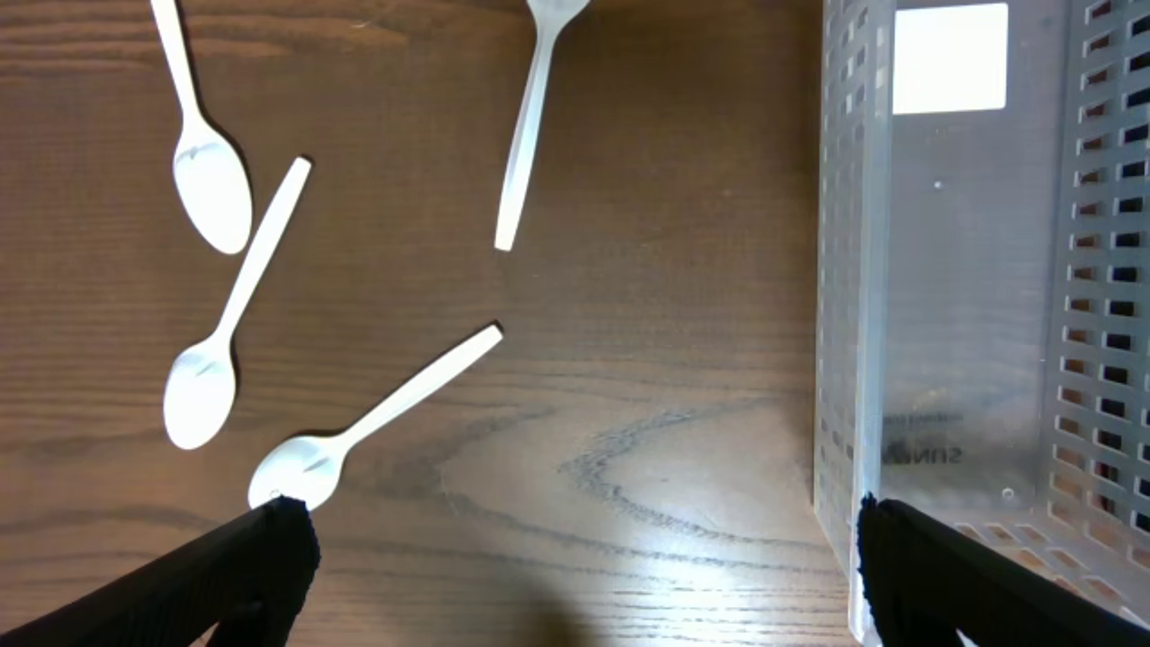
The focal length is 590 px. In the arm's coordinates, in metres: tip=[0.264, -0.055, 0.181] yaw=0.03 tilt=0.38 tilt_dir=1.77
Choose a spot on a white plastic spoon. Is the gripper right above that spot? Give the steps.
White plastic spoon: at (212, 187)
Spot straight below the gripper: (603, 361)
Error right in the image ~ -0.199 m
Error up in the image ~ 0.084 m
Image right, in the arm's axes = (cos(yaw), sin(yaw)) = (cos(0.03), sin(0.03)) = (1.000, 0.030)
Image up, in the arm's axes = (-sin(yaw), cos(yaw)) = (-0.030, 1.000)
Move = error right * image right + error up * image up = -0.199 * (1.000, 0.030) + 0.084 * (-0.030, 1.000) = (-0.202, 0.078) m
New position = tip + move = (0.264, -0.055) + (-0.202, 0.078) = (0.062, 0.023) m
Distance to move = sqrt((-0.202)**2 + 0.078**2) = 0.217 m
Lined up (within 0.02 m)? 0.217 >= 0.02, so no
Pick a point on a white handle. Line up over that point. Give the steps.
White handle: at (281, 207)
Spot straight below the gripper: (603, 361)
Error right in the image ~ -0.163 m
Error up in the image ~ 0.074 m
Image right, in the arm's axes = (cos(yaw), sin(yaw)) = (cos(0.03), sin(0.03)) = (1.000, 0.030)
Image up, in the arm's axes = (-sin(yaw), cos(yaw)) = (-0.030, 1.000)
Move = error right * image right + error up * image up = -0.163 * (1.000, 0.030) + 0.074 * (-0.030, 1.000) = (-0.165, 0.069) m
New position = tip + move = (0.264, -0.055) + (-0.165, 0.069) = (0.099, 0.014) m
Distance to move = sqrt((-0.165)**2 + 0.069**2) = 0.179 m
Lined up before the move (within 0.02 m)? 0.179 >= 0.02, so no
